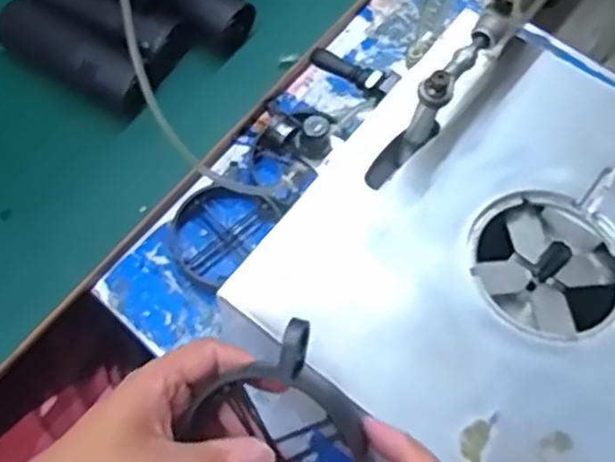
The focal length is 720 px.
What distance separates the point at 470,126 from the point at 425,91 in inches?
2.65

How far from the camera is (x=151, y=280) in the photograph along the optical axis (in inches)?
24.86

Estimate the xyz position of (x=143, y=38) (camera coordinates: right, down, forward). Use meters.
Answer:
(-0.156, -0.185, 0.660)

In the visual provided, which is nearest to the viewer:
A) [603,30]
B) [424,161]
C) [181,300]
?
[424,161]

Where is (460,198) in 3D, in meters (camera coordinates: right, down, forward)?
(0.101, -0.024, 0.507)

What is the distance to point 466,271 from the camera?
0.488 meters

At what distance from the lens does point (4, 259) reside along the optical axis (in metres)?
0.614

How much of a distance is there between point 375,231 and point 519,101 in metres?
0.149

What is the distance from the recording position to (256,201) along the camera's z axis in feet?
2.179

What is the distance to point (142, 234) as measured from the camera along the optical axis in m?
0.641

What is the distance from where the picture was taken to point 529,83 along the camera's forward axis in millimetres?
546

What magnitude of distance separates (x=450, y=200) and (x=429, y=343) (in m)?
0.100

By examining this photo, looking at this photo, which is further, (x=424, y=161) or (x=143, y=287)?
(x=143, y=287)

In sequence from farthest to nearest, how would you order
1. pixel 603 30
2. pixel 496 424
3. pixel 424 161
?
pixel 603 30 → pixel 424 161 → pixel 496 424

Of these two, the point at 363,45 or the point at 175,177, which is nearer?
the point at 175,177

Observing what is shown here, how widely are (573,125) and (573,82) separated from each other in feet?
0.116

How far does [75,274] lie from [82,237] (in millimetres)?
35

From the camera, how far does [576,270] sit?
525 mm

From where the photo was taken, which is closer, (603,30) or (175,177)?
(175,177)

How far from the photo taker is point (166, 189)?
25.53 inches

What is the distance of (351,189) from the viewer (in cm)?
50.5

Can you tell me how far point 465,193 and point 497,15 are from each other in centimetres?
12.1

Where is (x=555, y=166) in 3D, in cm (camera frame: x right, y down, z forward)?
(16.8, -4.7, 52.2)
